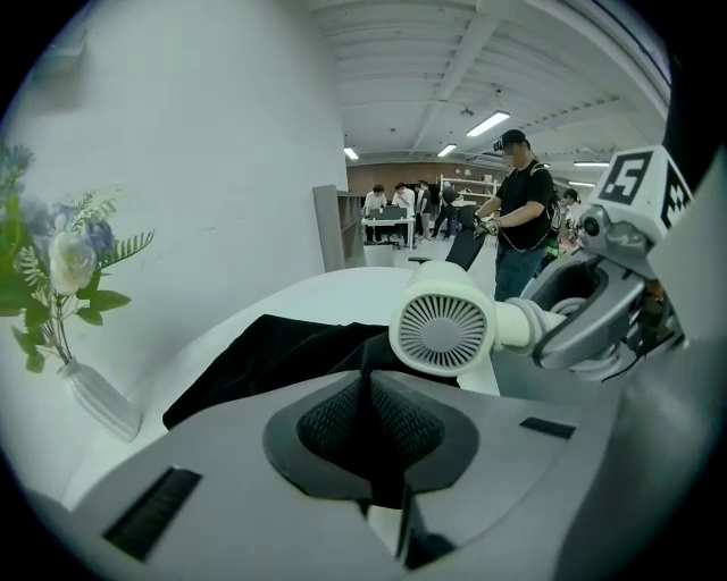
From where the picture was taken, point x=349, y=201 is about 121.4 centimeters away.
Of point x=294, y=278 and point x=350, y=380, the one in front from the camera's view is point x=350, y=380.
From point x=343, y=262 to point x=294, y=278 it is 41.4 centimeters.
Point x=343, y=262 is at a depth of 109.4 centimeters.
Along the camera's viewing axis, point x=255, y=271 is 49.6 centimeters out.
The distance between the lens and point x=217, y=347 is 24.0 centimeters.
